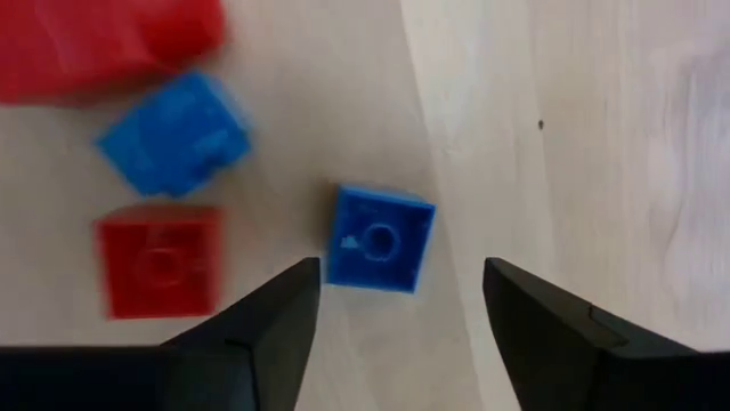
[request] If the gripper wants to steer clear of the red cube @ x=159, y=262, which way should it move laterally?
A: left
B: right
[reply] B
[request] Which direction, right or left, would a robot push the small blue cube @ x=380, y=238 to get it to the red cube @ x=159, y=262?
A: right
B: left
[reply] B
